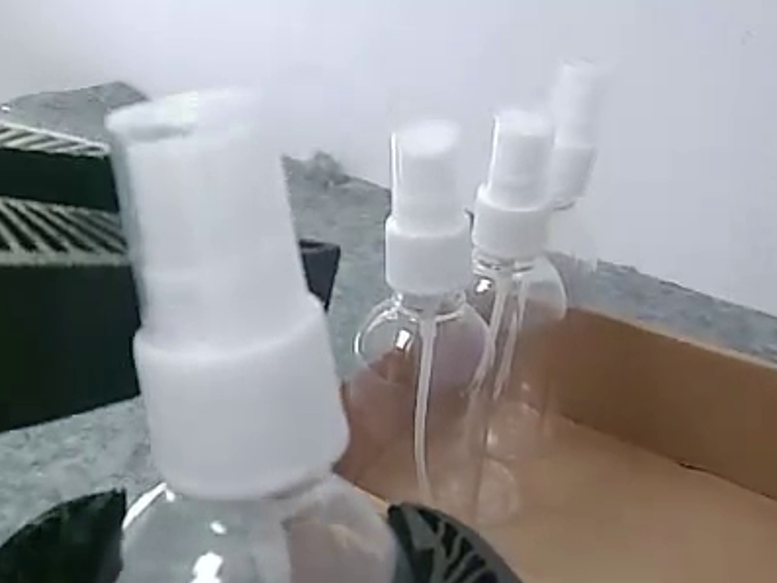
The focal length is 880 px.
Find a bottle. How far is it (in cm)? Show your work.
Position in the image: (423, 351)
Endpoints: (370, 313), (485, 324)
Size in the image = √((485 - 370)² + (324 - 313)²) = 116 px
Physical size ≈ 3.2 cm
Distance = focal length × physical size / size in the image = 880 × 3.2 / 116 = 24.3 cm
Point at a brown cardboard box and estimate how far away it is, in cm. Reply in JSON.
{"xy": [693, 533], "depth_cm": 30.6}
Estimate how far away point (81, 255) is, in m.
0.100
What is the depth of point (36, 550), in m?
0.108
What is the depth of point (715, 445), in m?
0.323
